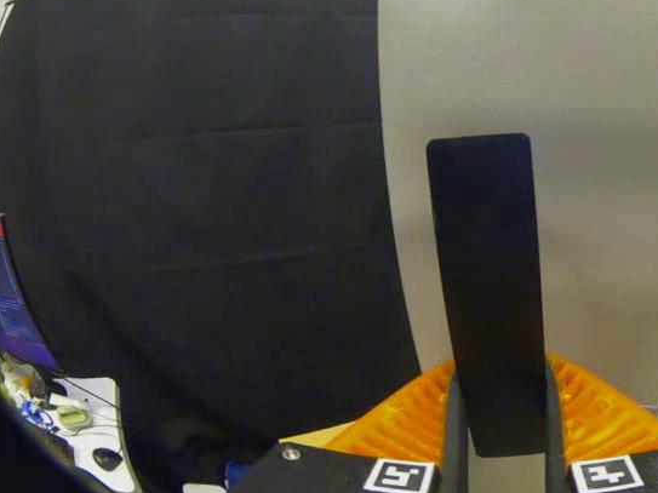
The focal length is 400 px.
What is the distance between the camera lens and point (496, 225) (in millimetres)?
105

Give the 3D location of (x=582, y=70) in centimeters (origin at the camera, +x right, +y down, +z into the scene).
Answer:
(8.6, -7.3, 10.7)

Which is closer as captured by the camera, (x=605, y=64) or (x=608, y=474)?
(x=608, y=474)

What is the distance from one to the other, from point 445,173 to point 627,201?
7.0cm

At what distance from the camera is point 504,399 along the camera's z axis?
0.393 feet

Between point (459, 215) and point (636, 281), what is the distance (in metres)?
0.077

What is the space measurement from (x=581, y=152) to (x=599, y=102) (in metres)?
0.023

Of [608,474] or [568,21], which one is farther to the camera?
[568,21]

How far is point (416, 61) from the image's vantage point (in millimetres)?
138

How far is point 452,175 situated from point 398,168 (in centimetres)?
4.4

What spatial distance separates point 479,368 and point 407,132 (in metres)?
0.101

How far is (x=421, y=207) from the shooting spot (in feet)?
0.472

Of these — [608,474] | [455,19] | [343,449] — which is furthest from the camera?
[455,19]

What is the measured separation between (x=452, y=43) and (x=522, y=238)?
0.303 ft

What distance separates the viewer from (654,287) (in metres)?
0.108

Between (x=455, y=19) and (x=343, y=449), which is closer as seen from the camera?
(x=343, y=449)

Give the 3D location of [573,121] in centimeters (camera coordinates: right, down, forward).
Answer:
(8.3, -5.1, 11.3)

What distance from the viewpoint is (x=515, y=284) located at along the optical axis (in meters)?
0.107

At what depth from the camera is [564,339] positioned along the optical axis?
131 millimetres

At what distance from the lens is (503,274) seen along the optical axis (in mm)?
108

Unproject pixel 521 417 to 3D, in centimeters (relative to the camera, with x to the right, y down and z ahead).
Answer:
(6.0, 7.3, 12.0)

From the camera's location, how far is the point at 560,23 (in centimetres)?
10.6

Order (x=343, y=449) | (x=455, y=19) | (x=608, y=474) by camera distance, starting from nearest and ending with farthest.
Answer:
(x=608, y=474), (x=343, y=449), (x=455, y=19)
